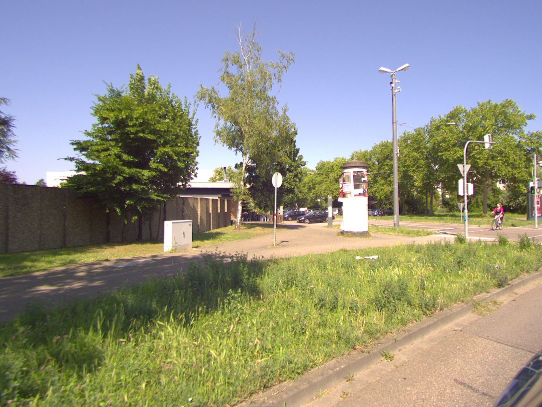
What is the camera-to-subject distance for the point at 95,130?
13346 millimetres

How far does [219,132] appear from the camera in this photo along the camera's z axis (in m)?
22.7

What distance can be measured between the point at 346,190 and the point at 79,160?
44.7ft

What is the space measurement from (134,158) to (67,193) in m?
3.30

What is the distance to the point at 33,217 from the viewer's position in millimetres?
12353

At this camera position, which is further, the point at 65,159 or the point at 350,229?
the point at 350,229

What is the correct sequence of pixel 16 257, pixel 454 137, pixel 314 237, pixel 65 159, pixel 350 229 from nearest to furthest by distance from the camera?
pixel 16 257
pixel 65 159
pixel 314 237
pixel 350 229
pixel 454 137

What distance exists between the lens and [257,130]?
69.8 feet

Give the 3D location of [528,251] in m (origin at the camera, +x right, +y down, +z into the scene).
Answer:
(6.79, 1.21, 9.04)

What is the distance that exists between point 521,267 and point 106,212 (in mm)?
15164

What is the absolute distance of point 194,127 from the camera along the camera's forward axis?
1576cm

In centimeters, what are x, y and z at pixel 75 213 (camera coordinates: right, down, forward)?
(-810, 39, 1374)

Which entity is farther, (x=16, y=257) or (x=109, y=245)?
(x=109, y=245)

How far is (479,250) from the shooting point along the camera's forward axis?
9.72 meters

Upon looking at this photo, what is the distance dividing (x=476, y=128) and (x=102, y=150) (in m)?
47.9

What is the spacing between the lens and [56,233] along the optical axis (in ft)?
43.3

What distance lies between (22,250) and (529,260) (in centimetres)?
1533

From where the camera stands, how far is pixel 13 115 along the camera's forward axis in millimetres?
34582

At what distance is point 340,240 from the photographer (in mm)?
16111

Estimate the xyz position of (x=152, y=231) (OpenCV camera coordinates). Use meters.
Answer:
(-5.52, 1.26, 15.52)

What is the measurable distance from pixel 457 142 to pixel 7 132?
57.8 metres

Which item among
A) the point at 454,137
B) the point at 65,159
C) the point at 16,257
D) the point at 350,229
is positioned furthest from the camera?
the point at 454,137

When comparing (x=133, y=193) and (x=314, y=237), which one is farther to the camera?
(x=314, y=237)
